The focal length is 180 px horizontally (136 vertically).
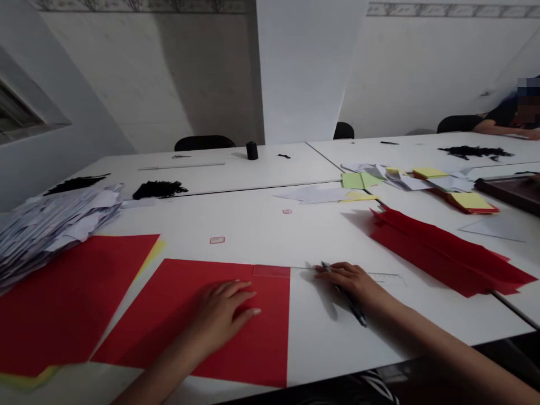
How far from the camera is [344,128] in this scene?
5.128ft

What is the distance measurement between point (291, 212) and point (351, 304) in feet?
1.090

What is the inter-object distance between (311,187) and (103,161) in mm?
1136

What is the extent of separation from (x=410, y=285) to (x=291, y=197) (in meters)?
0.420

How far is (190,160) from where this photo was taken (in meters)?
0.937

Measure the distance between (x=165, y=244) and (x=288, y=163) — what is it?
0.682 meters

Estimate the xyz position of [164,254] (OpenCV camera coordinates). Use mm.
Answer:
(-258, 171, 441)

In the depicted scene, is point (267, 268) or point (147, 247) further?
point (147, 247)

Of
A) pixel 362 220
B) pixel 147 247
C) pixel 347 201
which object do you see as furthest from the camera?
pixel 347 201

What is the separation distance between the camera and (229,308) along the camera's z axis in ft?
0.921

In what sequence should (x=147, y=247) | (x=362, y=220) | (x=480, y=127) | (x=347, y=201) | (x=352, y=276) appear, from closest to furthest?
(x=352, y=276)
(x=147, y=247)
(x=362, y=220)
(x=347, y=201)
(x=480, y=127)

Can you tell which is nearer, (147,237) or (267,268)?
(267,268)

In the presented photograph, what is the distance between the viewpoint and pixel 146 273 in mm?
397

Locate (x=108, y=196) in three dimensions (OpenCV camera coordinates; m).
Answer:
(-0.453, -0.023, 0.502)

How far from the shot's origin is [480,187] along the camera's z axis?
23.80 inches

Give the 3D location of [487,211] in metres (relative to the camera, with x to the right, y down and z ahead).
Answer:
(0.664, 0.036, 0.532)

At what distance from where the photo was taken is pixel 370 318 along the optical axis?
0.281 metres

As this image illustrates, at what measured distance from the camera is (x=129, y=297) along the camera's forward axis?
0.353 meters

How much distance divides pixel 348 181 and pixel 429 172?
11.89 inches

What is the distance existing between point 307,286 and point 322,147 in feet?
3.240

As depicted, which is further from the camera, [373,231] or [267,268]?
[373,231]

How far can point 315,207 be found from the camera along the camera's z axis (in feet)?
1.918

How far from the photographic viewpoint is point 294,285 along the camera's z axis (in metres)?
0.364
